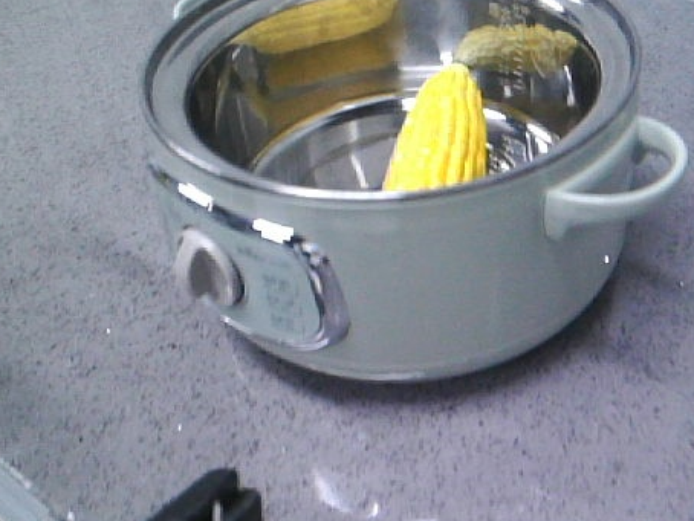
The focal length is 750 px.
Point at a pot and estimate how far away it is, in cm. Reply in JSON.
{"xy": [350, 278], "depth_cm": 31.3}
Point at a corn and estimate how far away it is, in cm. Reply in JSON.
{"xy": [541, 49], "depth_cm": 42.5}
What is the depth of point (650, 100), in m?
0.573
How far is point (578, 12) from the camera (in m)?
0.397
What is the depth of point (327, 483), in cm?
35.7
